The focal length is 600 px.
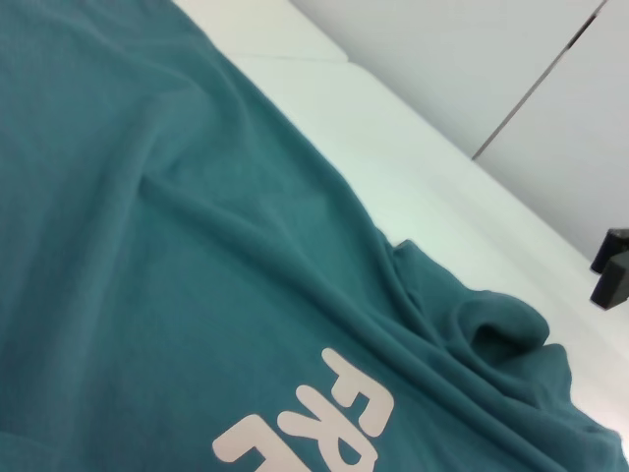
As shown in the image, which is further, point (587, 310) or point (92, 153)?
point (587, 310)

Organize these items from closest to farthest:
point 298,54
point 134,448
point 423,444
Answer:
point 134,448
point 423,444
point 298,54

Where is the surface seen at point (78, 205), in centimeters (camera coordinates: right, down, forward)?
(-11.5, -1.7, 30.1)

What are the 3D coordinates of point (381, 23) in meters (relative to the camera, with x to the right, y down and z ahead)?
(0.097, -0.286, 0.795)

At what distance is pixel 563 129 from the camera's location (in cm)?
71.6

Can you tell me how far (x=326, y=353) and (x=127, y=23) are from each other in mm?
325

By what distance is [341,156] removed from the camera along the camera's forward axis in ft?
1.773

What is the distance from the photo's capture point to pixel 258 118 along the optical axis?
1.584 feet

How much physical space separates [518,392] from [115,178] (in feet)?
0.880

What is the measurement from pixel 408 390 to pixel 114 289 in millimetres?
170

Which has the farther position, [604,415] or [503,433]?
[604,415]

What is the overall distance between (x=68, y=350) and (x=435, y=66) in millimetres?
658

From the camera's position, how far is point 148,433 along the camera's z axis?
0.770ft

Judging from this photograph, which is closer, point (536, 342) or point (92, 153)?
point (92, 153)

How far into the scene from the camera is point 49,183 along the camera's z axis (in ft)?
0.998

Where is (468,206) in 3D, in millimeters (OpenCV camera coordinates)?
(166, -34, 625)

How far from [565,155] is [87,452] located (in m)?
0.662

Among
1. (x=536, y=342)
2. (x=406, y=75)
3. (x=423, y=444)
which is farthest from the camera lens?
(x=406, y=75)

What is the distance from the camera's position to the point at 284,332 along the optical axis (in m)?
0.318

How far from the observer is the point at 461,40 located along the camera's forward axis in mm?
749

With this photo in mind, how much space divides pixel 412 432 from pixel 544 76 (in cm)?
54.1

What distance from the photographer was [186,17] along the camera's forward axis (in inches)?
21.52

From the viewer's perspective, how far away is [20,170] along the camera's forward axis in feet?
0.987
